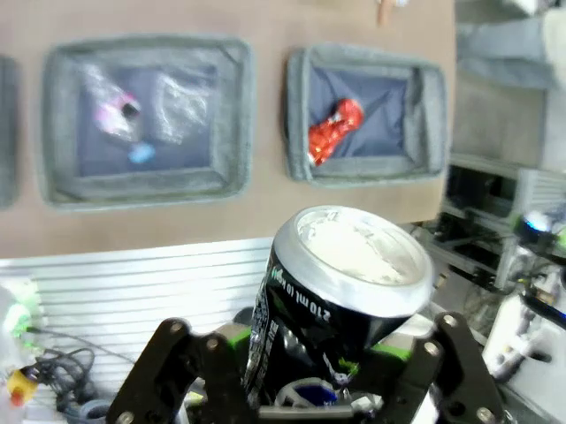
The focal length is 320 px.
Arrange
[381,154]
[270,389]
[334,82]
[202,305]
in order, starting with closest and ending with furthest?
[270,389]
[334,82]
[381,154]
[202,305]

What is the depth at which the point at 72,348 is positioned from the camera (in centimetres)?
58.5

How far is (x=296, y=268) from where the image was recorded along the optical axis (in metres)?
0.083

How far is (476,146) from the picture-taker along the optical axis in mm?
1897

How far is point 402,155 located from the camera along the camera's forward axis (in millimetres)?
602

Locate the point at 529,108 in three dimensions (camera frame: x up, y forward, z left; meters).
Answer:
(0.935, 2.075, -2.094)

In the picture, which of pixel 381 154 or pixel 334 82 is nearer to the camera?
pixel 334 82

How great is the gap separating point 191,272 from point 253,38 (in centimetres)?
48.0

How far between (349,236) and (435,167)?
53.5cm

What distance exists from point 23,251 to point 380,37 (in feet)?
2.394

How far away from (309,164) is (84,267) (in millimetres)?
496

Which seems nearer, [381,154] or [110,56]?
[110,56]

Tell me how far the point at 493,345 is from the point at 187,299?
4.960 ft

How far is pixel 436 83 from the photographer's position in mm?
512

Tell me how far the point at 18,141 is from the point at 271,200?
0.424 metres

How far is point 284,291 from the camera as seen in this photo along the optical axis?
0.286 feet

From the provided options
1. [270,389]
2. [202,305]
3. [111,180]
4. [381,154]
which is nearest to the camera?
[270,389]

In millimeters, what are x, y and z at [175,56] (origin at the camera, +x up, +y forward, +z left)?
(231, 402, 158)

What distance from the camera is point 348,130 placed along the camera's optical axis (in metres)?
0.500

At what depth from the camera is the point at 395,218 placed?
651 millimetres

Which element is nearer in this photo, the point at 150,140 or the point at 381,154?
the point at 150,140

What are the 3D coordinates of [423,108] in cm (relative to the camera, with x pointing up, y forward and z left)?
(20.1, 53.4, -25.4)

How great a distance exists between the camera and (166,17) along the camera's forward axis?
0.386m
